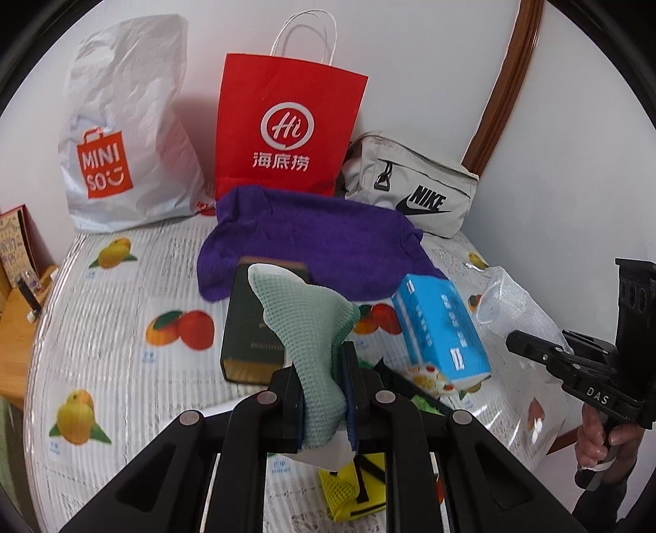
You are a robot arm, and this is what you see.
the dark green box seen at x=246, y=328 depth (from camera): 205 millimetres
nearer the camera, the white glove seen at x=303, y=324 or the red paper bag seen at x=287, y=131: The white glove
the beige Nike pouch seen at x=414, y=184 observed depth: 468 millimetres
distance from camera to the spot at pixel x=167, y=103: 209 millimetres
the spot at pixel x=252, y=98 camera range: 291 millimetres
far object the purple towel seen at x=320, y=242 vs the fruit-print tablecloth seen at x=123, y=328: The purple towel
nearer the camera, the blue tissue pack seen at x=443, y=328 or the spot at pixel x=503, y=365: The blue tissue pack seen at x=443, y=328
the spot at pixel x=231, y=360 distance to camera: 186 millimetres
